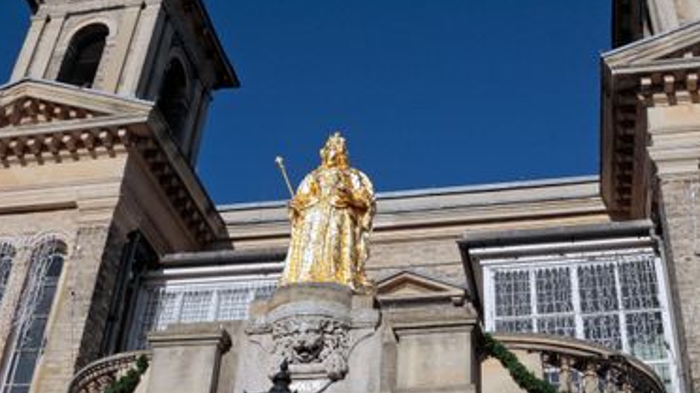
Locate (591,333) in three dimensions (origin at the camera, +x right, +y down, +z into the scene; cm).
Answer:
(424, 241, 1580)

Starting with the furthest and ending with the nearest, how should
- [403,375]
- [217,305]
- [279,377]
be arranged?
[217,305], [403,375], [279,377]

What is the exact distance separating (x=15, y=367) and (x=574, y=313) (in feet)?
33.8

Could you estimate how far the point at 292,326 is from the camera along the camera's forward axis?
439 inches

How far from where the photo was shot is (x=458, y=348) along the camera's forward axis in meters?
10.3

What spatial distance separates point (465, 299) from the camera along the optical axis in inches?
679

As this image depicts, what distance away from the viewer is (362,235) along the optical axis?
42.9ft

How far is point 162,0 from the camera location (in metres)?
24.4

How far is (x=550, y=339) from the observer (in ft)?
36.0

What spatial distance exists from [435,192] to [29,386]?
12427 millimetres

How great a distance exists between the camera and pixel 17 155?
20141mm

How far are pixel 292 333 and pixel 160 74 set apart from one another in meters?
14.3

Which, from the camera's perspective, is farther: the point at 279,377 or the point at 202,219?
the point at 202,219

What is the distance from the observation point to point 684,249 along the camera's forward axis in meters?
15.4

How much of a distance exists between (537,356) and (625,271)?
20.9 feet

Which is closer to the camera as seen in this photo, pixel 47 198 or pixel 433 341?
pixel 433 341

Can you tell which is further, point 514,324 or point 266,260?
point 266,260

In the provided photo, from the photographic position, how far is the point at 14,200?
19.5 m

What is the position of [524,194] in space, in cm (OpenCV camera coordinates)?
(484, -5, 2504)

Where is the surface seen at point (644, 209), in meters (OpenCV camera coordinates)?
(6.52, 0.30, 19.79)

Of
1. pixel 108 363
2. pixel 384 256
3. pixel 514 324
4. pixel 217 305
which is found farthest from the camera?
pixel 384 256

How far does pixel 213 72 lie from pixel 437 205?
854 cm

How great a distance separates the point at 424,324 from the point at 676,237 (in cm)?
697
